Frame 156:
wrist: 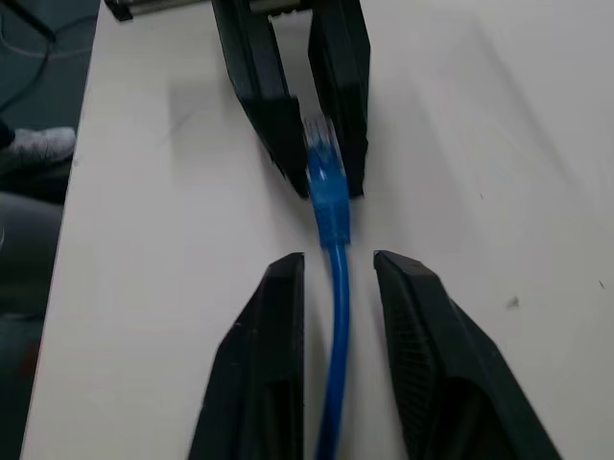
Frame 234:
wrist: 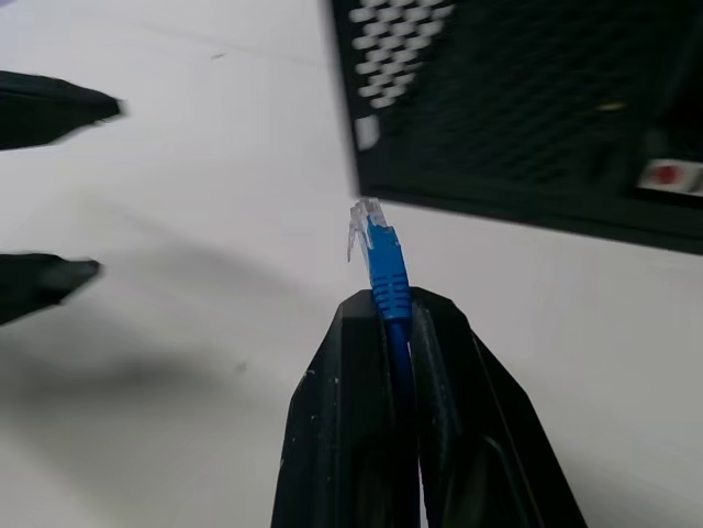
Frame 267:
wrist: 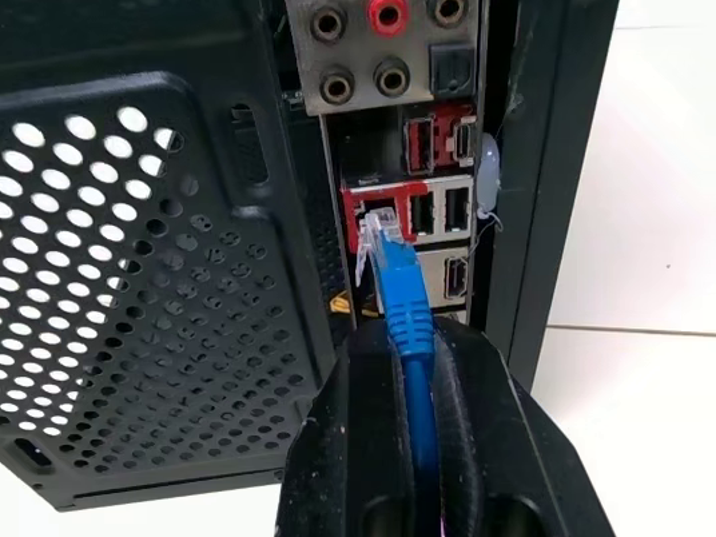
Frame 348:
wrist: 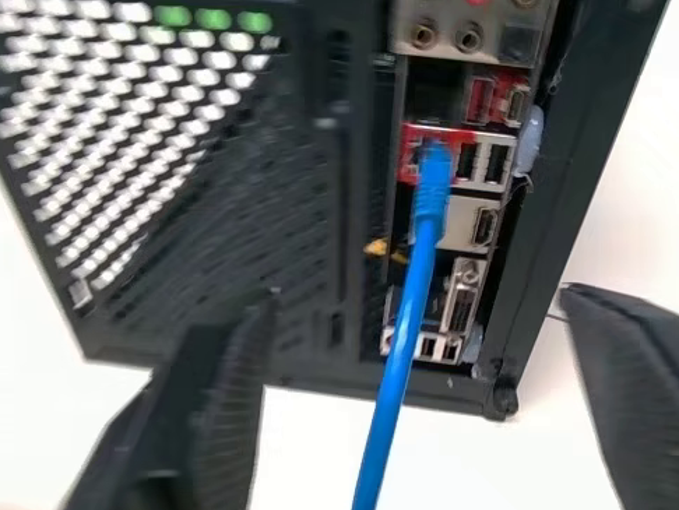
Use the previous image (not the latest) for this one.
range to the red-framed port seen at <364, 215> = 0.130 metres.
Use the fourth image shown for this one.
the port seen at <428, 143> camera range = 0.160 metres.
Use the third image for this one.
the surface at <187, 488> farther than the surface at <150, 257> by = 0.077 metres.
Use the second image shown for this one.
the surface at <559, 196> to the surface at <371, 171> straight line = 0.094 metres.
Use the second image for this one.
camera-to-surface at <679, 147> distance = 0.167 metres.
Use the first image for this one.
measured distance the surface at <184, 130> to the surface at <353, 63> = 0.085 metres.
